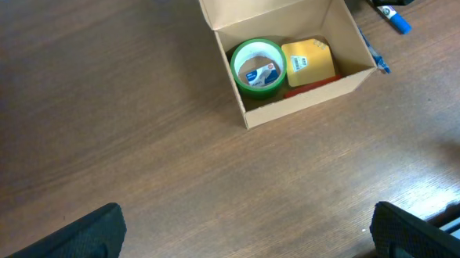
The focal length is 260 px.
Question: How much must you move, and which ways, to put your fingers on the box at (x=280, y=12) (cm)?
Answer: Approximately 4.3 cm right, 5.7 cm up and 34.1 cm forward.

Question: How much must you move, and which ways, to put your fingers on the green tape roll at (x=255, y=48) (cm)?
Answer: Approximately 0.5 cm right, 0.2 cm up and 36.8 cm forward.

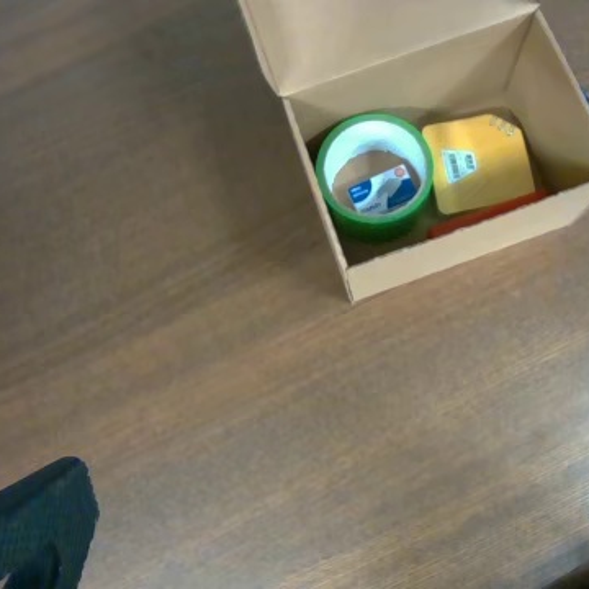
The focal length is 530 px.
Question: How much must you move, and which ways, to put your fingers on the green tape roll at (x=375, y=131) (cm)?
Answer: Approximately 1.2 cm right, 0.3 cm up and 36.7 cm forward.

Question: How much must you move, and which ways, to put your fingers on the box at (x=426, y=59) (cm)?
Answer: Approximately 4.7 cm right, 5.7 cm up and 34.3 cm forward.

